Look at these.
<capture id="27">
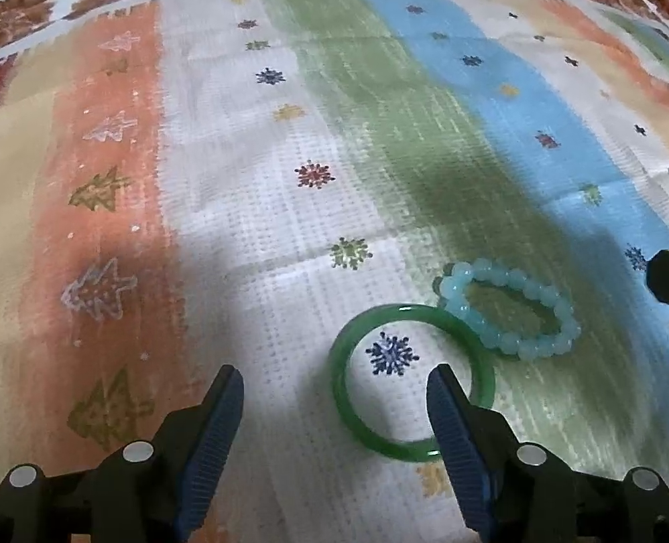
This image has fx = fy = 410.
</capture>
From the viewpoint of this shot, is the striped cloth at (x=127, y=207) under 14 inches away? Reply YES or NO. YES
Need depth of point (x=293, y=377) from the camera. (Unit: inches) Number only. 7.0
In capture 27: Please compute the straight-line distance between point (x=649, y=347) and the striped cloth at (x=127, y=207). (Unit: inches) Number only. 12.9
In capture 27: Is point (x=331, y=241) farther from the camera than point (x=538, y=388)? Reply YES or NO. YES
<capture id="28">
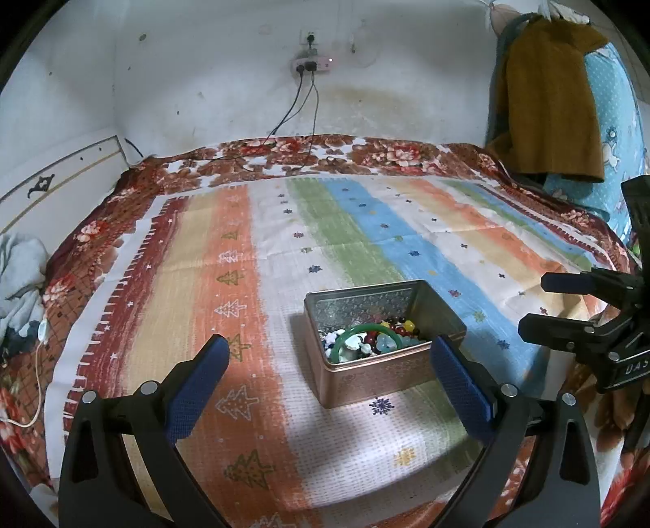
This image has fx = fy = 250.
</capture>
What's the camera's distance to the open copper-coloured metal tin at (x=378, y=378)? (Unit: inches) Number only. 7.8
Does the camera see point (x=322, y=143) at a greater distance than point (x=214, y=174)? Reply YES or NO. YES
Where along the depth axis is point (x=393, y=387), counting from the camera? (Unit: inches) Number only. 8.7
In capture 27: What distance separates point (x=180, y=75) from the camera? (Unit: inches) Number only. 11.6
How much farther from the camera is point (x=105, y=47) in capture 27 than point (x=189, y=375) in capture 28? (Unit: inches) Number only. 9.8
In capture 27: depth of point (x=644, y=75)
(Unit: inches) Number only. 16.0
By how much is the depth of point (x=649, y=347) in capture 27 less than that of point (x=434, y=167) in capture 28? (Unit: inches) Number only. 33.7
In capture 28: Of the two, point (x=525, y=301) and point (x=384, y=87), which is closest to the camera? point (x=525, y=301)
